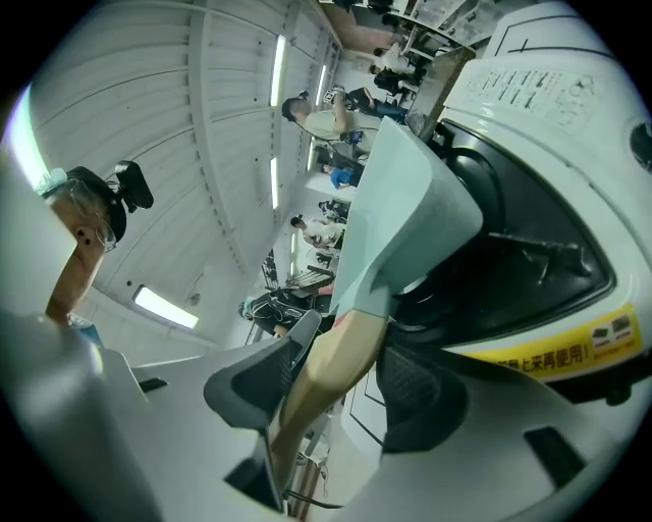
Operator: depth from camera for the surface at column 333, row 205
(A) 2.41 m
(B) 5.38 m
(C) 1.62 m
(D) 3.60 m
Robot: B
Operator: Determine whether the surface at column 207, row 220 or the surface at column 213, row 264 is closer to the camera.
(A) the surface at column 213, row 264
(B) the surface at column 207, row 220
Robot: B
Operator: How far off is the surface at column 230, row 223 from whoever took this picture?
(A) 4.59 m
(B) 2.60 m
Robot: B
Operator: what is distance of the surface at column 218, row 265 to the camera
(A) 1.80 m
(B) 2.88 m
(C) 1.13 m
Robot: B
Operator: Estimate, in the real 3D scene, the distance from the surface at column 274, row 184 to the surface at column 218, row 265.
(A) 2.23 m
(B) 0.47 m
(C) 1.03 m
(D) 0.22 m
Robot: A
